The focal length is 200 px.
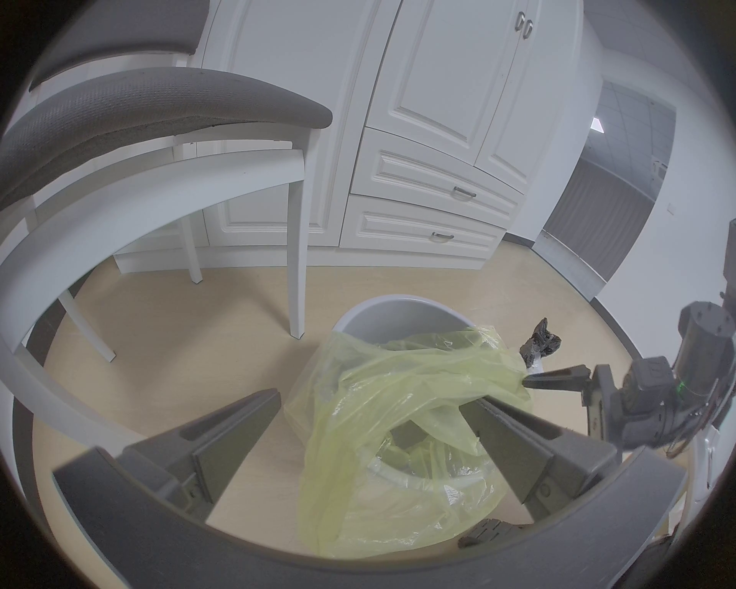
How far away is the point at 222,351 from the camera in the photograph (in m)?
0.37

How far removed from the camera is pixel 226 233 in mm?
476

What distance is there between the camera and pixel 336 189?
502 mm

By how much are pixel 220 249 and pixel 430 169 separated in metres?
0.67

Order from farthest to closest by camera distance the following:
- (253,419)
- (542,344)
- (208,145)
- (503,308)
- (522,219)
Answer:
(522,219) > (503,308) > (542,344) > (208,145) > (253,419)

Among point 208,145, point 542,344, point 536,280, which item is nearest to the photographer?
point 208,145

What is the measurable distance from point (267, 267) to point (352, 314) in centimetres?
50.1

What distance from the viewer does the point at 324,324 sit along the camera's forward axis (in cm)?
50.2

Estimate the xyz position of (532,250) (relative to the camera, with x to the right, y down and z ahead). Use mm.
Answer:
(1969, -528, 1925)

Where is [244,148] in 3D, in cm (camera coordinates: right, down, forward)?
(-28.5, -34.0, 34.8)

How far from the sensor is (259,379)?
352mm

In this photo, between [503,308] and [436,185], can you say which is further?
[503,308]

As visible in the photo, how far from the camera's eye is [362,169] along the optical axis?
479mm

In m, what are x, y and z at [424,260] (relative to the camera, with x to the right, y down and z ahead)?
(0.236, -0.146, 0.808)

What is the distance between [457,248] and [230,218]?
84.1 centimetres

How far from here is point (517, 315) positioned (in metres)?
0.77

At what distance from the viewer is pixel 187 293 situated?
44.2cm

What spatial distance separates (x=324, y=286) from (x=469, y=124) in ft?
2.23

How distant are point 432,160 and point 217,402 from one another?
2.617 feet

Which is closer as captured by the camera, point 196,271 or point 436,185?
point 196,271

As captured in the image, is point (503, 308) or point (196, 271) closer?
point (196, 271)

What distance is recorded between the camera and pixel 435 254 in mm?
805

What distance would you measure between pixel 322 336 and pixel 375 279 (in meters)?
0.30
